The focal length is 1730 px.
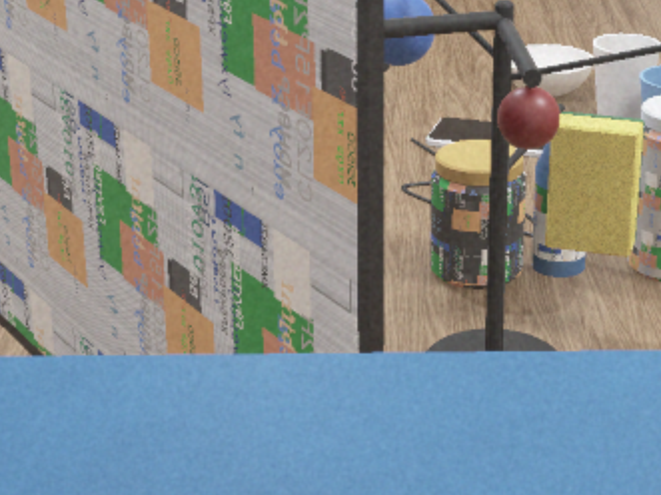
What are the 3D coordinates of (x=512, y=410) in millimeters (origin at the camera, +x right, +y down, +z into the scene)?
(38, 34, 356)

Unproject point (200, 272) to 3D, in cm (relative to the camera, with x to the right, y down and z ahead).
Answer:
(-7.0, 1.3, 93.5)

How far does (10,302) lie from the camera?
3.992 ft

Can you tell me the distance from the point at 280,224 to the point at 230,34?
0.095 metres

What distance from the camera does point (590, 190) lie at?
1.326 meters

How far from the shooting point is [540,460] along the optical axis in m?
0.338

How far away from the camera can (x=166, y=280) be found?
38.44 inches

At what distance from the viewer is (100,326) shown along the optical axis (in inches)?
42.52

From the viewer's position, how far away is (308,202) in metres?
0.814

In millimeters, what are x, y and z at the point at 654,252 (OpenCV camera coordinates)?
(275, 4, 1457)

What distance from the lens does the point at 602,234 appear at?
133.8cm

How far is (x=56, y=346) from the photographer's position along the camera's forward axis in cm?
115.7

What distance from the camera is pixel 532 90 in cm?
107.3
